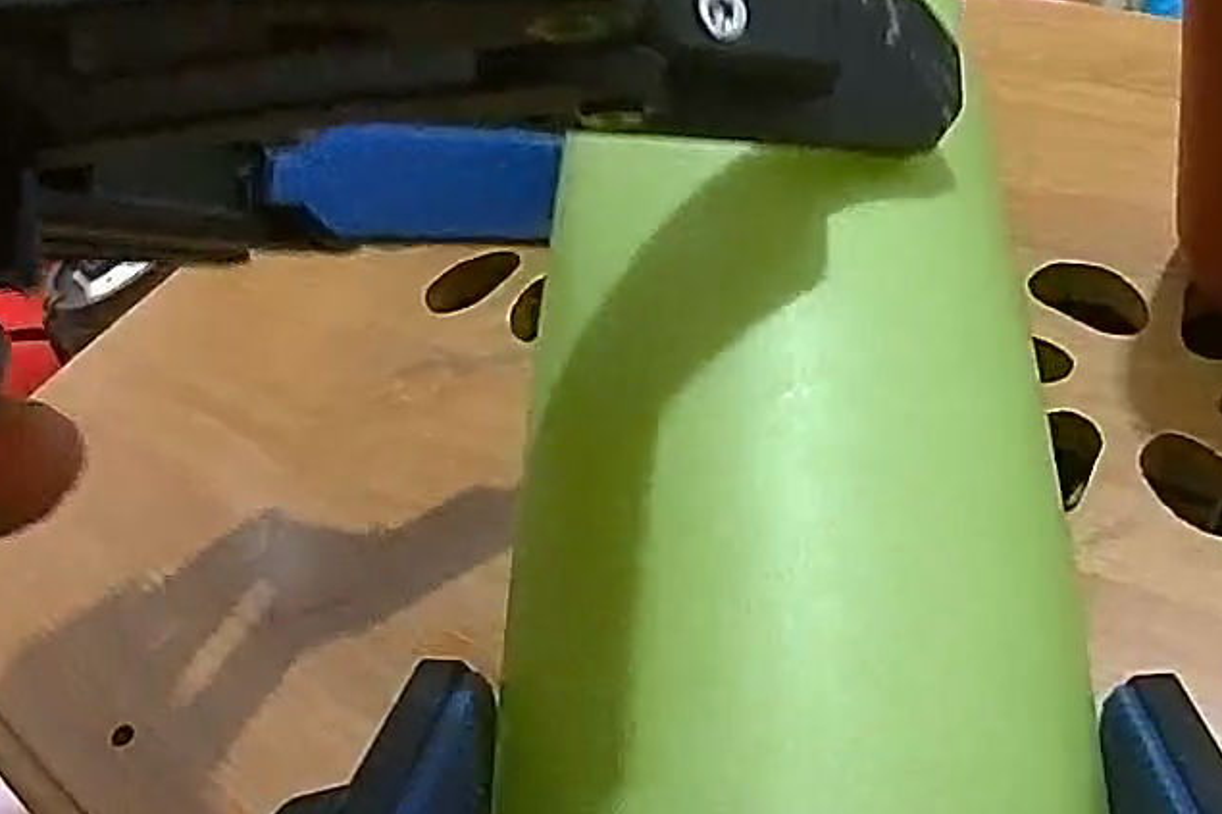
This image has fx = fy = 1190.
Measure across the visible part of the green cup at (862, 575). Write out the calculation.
True size ≈ 5.7 cm
Edges: (508, 615), (1068, 553)
Apparent size = sqrt((1068 - 508)^2 + (615 - 553)^2) = 563 px
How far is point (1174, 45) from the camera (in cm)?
31.7
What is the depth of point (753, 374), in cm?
11.7
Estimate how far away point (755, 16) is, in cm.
11.1
